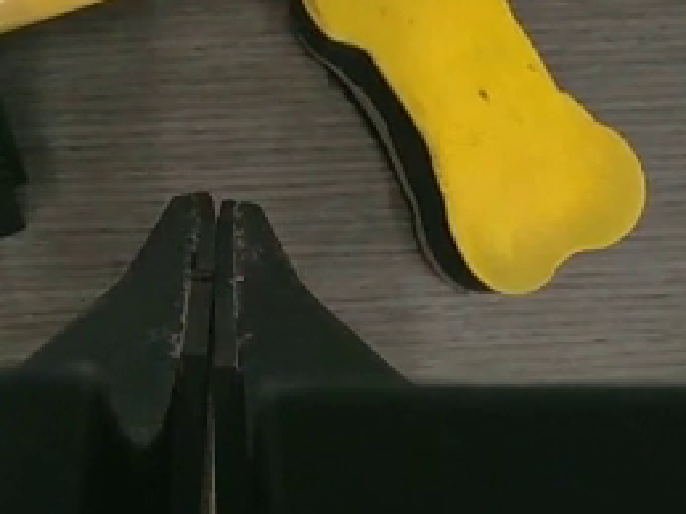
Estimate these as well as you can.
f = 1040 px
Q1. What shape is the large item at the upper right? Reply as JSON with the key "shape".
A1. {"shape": "bone"}

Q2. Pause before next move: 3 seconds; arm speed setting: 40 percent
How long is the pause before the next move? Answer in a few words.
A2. 3 seconds

Q3. How far back from the lens is pixel (x=419, y=123)? Tell me briefly.
A3. Looking through the camera, pixel (x=419, y=123) is about 181 millimeters away.

Q4. what is distance of pixel (x=170, y=6) to the camera
Tell me briefly.
A4. Looking through the camera, pixel (x=170, y=6) is about 193 millimeters away.

Q5. I want to know how far the yellow bone-shaped eraser @ (x=472, y=112) is from the camera. Use a full sentence.
A5. The camera sees the yellow bone-shaped eraser @ (x=472, y=112) at a depth of 183 millimeters.

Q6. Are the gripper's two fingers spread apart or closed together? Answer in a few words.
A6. Closed together

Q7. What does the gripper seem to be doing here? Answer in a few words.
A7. Handling items on a table

Q8. which one is more distant pixel (x=507, y=260) or pixel (x=652, y=438)
Use a full sentence.
A8. From the camera's viewpoint, the farther of pixel (x=507, y=260) and pixel (x=652, y=438) is pixel (x=507, y=260).

